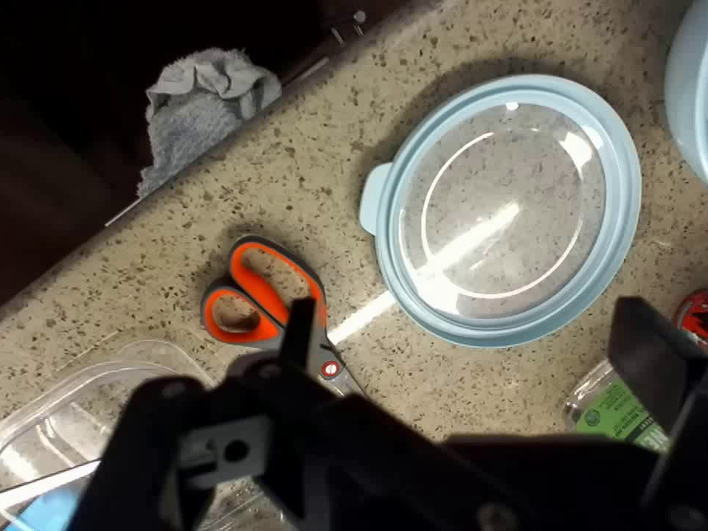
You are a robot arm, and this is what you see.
In terms of distance to the camera, which is greater: the spot at pixel 459,302 or the crowded kitchen counter at 335,147? Use a full sentence.
In this photo, of the spot at pixel 459,302 and the crowded kitchen counter at 335,147, the more distant one is the spot at pixel 459,302.
Could you check which is nearer to the camera, the spot at pixel 299,229 or the spot at pixel 477,280? Use a full sentence.
The spot at pixel 299,229 and the spot at pixel 477,280 differ in depth, and the closer of them is the spot at pixel 299,229.
Assess if the spot at pixel 210,320 is at a larger distance from the camera than the spot at pixel 516,352. Return a boolean.
false
Measure the crowded kitchen counter at 335,147 to the round lid at 504,214, straight line. Report lengths in centimeters. Use a full sentence.
The actual distance between the crowded kitchen counter at 335,147 and the round lid at 504,214 is close to 13.1 cm.
Check: the round lid at 504,214 nearer than 80 cm to camera? Return a boolean.
true
Please tell me whether the spot at pixel 622,38 or the spot at pixel 424,402 is farther from the camera. Use a full sentence.
For the spot at pixel 622,38 versus the spot at pixel 424,402, the deeper object is the spot at pixel 424,402.
Quick check: how far is the spot at pixel 424,402 from the spot at pixel 477,280, in centimeters? Use a full sentence.
A straight line from the spot at pixel 424,402 to the spot at pixel 477,280 would be 10.6 cm long.
